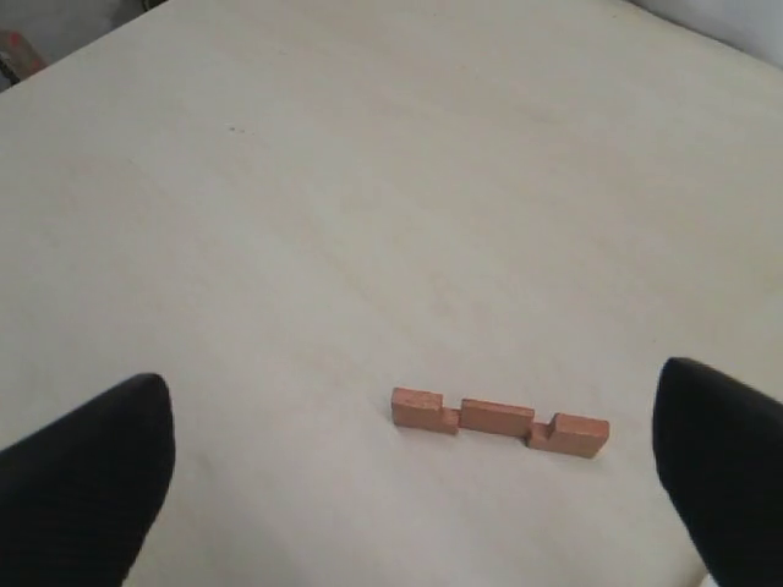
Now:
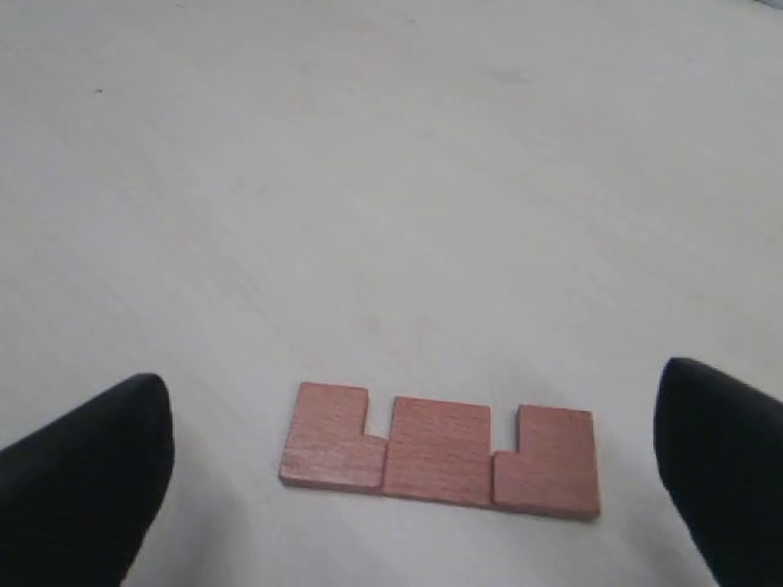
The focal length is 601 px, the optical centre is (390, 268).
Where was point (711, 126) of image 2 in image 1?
[677, 161]
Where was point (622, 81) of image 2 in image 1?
[612, 122]
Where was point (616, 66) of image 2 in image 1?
[608, 108]
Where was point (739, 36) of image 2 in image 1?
[709, 79]
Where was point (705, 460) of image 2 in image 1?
on the gripper
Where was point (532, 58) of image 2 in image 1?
[544, 101]
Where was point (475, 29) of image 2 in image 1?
[499, 74]
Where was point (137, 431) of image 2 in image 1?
on the gripper
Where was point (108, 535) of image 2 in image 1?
on the gripper
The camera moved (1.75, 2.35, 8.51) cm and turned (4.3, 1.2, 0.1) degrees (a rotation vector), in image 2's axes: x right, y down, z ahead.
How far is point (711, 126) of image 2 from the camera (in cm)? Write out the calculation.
In image 1: (677, 161)
Lens distortion: small
Corrected for the turn = (677, 161) rotated by (-4.3, -1.2, -0.1) degrees = (659, 207)
Disparity in y = 207 − 126 = 81 px
Pixels from centre = 207 − 268 = -61 px
Depth = (focal length × move down − pixels from centre × move ahead) ÷ disparity = (601 × 2.35 − (-61) × 8.51) ÷ 81 = (1412.35 − (-519.11)) ÷ 81 = 1931.46 ÷ 81 = 23.8 cm
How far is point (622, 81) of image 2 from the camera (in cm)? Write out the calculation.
In image 1: (612, 122)
Lens distortion: small
Corrected for the turn = (612, 122) rotated by (-4.3, -1.2, -0.1) degrees = (594, 170)
Disparity in y = 170 − 81 = 89 px
Pixels from centre = 170 − 268 = -98 px
Depth = (focal length × move down − pixels from centre × move ahead) ÷ disparity = (601 × 2.35 − (-98) × 8.51) ÷ 89 = (1412.35 − (-833.98)) ÷ 89 = 2246.33 ÷ 89 = 25.2 cm
